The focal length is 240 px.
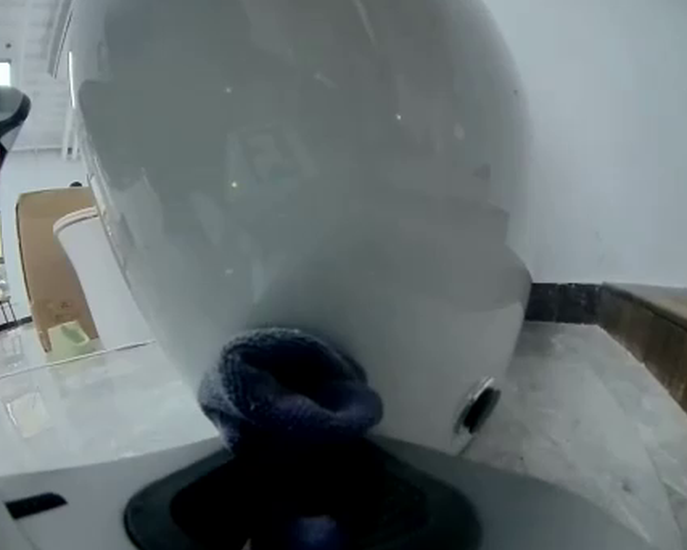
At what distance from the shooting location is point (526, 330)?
0.480 meters

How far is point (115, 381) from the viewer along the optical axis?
326 mm

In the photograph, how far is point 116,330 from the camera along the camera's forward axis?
1.687 feet

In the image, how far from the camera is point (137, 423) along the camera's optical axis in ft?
0.707

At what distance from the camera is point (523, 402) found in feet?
0.814

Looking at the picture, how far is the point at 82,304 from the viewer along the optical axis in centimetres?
63.5

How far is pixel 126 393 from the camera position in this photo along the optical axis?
0.948 feet

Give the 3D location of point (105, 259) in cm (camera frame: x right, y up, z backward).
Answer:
(-62.8, 6.9, -47.6)

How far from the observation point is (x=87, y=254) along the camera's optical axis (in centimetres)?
45.7

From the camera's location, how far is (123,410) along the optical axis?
0.781ft
